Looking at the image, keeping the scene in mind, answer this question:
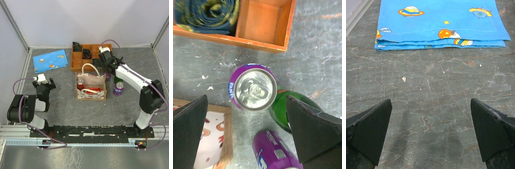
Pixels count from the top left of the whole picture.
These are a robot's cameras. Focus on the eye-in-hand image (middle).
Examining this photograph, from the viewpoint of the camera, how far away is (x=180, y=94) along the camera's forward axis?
252mm

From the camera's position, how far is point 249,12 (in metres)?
0.259

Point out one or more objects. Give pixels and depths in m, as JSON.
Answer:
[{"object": "green drink container", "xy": [280, 108], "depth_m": 0.219}, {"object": "upright purple can", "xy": [253, 88], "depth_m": 0.167}]

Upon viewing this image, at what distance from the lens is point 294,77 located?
30.2 centimetres

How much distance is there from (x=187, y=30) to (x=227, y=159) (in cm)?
16.6

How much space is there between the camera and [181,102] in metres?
0.246

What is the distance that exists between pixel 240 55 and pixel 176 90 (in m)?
0.139

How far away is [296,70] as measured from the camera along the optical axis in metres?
0.301

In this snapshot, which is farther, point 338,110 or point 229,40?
point 338,110

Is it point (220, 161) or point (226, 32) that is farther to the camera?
point (226, 32)

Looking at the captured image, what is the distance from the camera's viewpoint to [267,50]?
10.22 inches

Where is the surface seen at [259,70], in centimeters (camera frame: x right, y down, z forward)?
(0.2, -1.7, 16.6)

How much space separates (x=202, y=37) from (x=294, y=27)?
0.596 ft

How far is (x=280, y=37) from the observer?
0.255 metres

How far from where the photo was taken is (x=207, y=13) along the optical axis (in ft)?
0.714

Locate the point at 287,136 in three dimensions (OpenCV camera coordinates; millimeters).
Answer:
(69, 119, 317)

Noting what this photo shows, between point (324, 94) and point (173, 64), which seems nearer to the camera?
point (173, 64)

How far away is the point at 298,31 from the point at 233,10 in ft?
0.488
